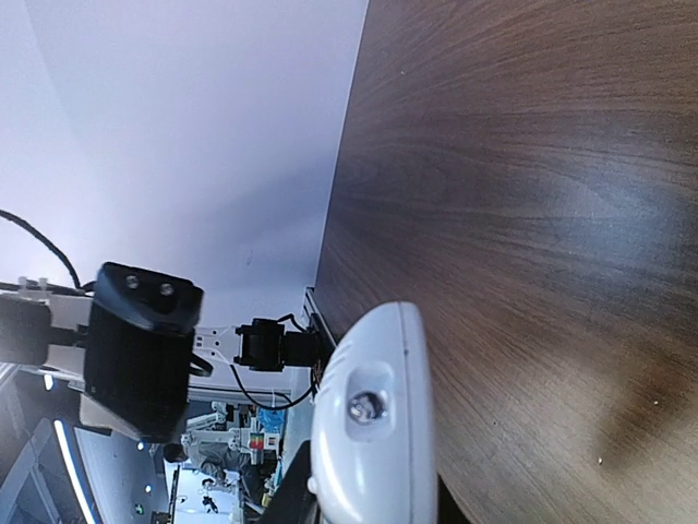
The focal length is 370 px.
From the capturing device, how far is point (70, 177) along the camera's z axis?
2.066 ft

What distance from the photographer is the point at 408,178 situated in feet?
1.286

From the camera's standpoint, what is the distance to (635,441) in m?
0.120

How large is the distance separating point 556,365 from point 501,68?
21.8 centimetres

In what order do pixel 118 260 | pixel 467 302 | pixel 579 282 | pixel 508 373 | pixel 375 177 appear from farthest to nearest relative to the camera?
pixel 118 260
pixel 375 177
pixel 467 302
pixel 508 373
pixel 579 282

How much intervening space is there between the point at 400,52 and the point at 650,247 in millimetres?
427

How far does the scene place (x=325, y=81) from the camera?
70.9 centimetres

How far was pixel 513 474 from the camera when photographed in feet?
0.624

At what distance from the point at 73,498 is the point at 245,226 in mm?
4602

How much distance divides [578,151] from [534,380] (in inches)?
5.29

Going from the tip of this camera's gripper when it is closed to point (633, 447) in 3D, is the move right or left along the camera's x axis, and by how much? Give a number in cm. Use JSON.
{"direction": "right", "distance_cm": 12.6}

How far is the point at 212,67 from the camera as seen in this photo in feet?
2.144

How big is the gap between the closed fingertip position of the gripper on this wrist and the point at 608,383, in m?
0.132

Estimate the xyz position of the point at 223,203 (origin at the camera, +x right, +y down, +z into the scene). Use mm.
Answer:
(-273, -116, 731)

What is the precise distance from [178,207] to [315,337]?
1.296ft

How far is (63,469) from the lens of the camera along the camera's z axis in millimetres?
2762

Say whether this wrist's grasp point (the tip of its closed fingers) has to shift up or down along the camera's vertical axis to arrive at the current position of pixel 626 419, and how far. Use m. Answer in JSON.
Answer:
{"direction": "down", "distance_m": 0.020}

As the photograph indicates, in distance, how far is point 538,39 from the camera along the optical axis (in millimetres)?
204

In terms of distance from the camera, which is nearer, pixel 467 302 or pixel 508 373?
pixel 508 373

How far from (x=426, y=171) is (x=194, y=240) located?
0.564m

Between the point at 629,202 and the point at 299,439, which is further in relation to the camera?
the point at 299,439

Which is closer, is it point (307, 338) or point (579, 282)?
point (579, 282)

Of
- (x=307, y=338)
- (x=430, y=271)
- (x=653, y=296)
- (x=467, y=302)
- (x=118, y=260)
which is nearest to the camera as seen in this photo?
(x=653, y=296)

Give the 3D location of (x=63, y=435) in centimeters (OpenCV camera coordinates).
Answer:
(-320.8, 193.2, 288.2)

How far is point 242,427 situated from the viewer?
133.5cm

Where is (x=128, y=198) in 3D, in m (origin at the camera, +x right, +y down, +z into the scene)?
(-0.480, -0.131, 0.678)

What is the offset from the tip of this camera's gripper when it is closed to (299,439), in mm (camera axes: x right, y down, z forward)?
(-126, 350, 670)
